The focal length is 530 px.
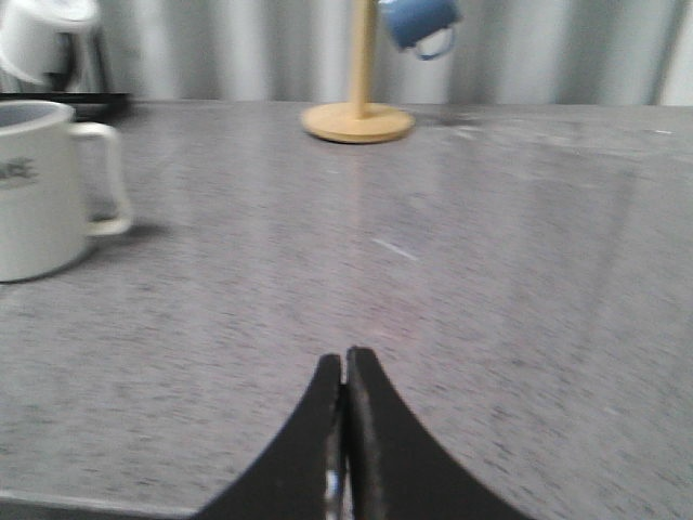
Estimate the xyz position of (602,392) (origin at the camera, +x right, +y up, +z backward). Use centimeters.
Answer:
(12.0, -6.7, -24.9)

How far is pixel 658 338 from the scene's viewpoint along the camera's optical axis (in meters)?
0.28

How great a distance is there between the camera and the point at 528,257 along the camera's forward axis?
35.9 centimetres

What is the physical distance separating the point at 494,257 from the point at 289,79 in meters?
0.51

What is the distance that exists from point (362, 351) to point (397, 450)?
0.04 meters

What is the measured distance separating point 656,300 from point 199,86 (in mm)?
661

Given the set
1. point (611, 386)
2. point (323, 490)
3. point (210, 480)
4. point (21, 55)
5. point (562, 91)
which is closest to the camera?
point (323, 490)

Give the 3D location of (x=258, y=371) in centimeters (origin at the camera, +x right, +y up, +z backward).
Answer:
(-4.2, -6.1, -26.2)

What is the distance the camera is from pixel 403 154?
548 millimetres

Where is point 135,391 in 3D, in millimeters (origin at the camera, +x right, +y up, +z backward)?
(-97, -67, -251)

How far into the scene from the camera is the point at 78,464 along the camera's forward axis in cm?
21.5

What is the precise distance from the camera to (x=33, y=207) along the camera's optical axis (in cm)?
32.1

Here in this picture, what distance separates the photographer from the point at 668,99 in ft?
2.33

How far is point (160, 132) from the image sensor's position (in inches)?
24.24

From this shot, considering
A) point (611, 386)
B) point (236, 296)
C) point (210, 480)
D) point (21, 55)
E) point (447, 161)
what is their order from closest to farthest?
point (210, 480)
point (611, 386)
point (236, 296)
point (447, 161)
point (21, 55)

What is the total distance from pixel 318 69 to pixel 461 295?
531 millimetres

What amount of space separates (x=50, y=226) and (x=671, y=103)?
2.434 ft

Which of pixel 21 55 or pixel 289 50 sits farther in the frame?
pixel 289 50

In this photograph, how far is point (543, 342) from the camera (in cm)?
28.0

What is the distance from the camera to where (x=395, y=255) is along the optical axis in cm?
36.2

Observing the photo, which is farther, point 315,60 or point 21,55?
point 315,60

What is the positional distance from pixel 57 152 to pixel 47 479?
0.20 metres
